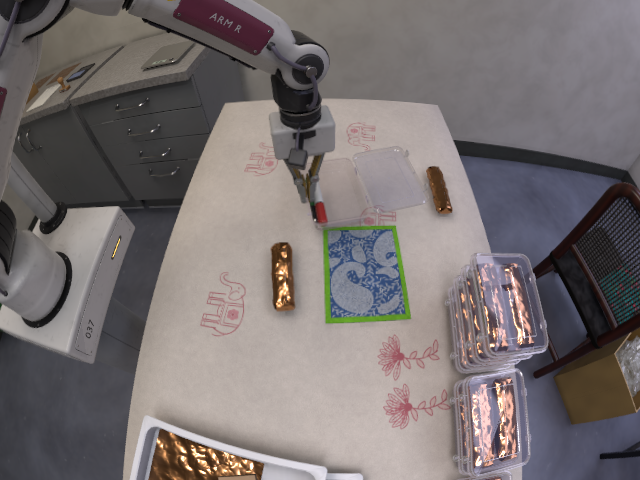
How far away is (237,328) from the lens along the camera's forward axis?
0.536 meters

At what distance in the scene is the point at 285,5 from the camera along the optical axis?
45.33 inches

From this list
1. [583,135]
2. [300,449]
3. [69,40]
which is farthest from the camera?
[583,135]

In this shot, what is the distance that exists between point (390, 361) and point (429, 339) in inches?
3.28

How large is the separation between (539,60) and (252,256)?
1804mm

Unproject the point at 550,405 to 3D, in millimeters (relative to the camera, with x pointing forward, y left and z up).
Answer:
(1004, -1061, -762)

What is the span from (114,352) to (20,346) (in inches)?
58.25

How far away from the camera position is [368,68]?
1432mm

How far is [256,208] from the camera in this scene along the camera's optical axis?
0.688 meters

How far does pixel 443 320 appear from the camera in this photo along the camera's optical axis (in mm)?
533

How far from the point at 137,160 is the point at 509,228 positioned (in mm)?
2002

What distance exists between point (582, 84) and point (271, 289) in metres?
2.115

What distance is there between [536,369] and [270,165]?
1.425 meters

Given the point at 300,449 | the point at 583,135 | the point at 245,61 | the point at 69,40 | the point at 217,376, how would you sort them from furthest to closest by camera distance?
the point at 583,135
the point at 69,40
the point at 217,376
the point at 300,449
the point at 245,61

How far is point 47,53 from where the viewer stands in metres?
1.140

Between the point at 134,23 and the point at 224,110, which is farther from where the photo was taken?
the point at 134,23

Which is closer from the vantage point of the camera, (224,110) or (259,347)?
(259,347)

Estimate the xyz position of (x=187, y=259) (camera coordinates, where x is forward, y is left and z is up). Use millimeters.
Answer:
(618, 282, -42)

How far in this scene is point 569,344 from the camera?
1.150 m

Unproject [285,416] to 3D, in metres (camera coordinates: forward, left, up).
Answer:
(0.450, 0.057, -0.289)

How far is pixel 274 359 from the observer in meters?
0.505

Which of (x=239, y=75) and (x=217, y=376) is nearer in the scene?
(x=217, y=376)

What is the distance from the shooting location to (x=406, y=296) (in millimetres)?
560
